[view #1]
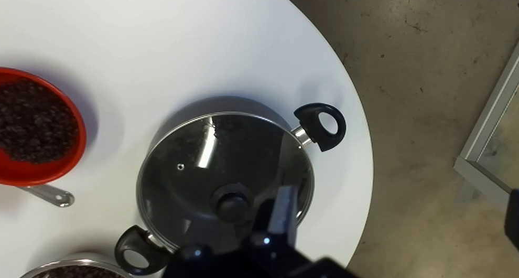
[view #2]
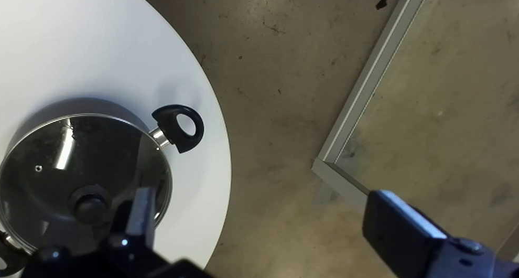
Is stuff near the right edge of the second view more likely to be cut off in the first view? yes
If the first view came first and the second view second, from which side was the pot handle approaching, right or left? right
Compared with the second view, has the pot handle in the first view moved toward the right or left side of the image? right
